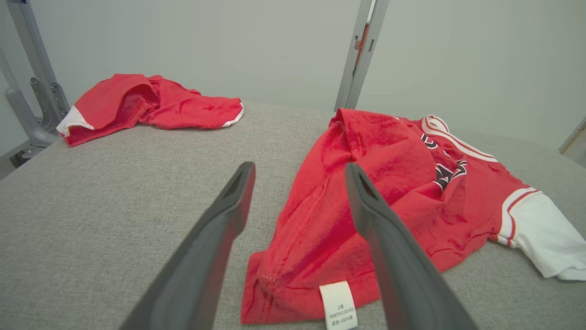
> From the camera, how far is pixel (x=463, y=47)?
approximately 69.6 cm
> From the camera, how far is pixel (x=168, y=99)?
approximately 36.3 cm
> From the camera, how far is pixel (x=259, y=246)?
approximately 20.1 cm
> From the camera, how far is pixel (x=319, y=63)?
approximately 72.0 cm
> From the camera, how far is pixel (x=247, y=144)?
approximately 32.2 cm
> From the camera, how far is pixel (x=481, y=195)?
approximately 28.4 cm
